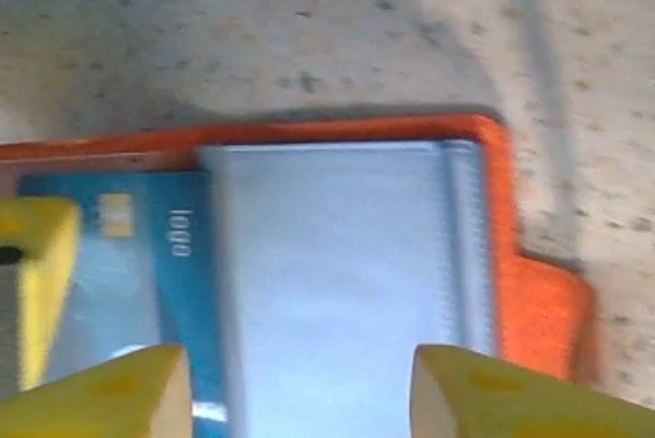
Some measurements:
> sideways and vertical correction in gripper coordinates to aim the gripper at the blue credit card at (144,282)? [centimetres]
3.8 cm to the left and 4.7 cm down
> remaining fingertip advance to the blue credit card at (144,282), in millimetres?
76 mm
